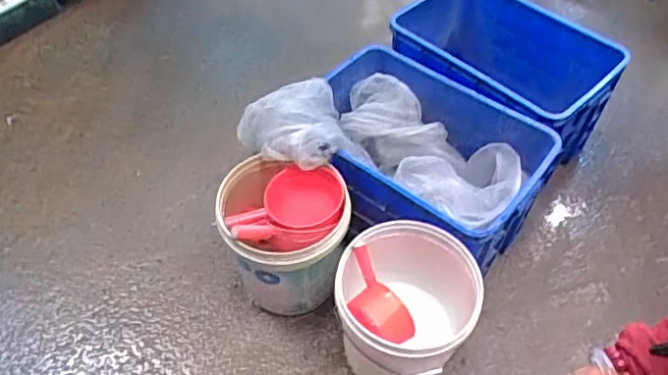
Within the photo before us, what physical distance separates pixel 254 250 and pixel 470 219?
0.544 metres

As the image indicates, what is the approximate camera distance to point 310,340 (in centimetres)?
149.7

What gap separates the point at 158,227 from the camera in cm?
170.8

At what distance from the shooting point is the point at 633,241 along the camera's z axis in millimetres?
1784

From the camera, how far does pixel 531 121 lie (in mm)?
1586

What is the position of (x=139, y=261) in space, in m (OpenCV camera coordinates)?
(-0.571, 0.218, 1.626)

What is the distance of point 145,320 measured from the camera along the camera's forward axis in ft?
4.904

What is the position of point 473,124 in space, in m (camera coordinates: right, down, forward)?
(0.423, -0.191, 1.667)

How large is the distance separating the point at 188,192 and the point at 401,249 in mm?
810

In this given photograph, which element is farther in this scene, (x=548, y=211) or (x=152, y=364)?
(x=548, y=211)

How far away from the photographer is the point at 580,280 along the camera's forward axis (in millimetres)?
1651

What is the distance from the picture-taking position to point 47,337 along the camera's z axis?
1459 mm

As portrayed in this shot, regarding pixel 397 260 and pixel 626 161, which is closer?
pixel 397 260

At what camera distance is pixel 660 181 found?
1998mm

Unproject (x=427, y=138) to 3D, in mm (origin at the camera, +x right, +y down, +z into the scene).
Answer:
(276, -143, 1624)

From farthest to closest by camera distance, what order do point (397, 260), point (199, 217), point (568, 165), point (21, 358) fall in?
point (568, 165), point (199, 217), point (21, 358), point (397, 260)

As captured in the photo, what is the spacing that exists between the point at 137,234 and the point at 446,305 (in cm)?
96.7

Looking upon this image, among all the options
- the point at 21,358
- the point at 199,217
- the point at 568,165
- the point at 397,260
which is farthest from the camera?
the point at 568,165

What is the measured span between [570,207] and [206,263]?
3.937 feet

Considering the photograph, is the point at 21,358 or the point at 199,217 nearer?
the point at 21,358

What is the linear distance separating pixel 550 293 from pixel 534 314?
100 millimetres

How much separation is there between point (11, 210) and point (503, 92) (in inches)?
61.50

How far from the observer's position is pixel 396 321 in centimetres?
117.9
